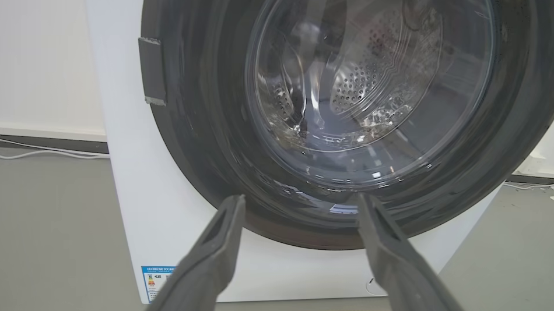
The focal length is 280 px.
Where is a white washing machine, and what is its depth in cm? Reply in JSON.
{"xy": [322, 80], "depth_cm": 34.9}
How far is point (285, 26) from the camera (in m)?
0.30
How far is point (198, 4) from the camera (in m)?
0.25
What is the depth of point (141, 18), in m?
0.24
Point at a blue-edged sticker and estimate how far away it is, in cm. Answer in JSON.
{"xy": [157, 274], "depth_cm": 44.6}
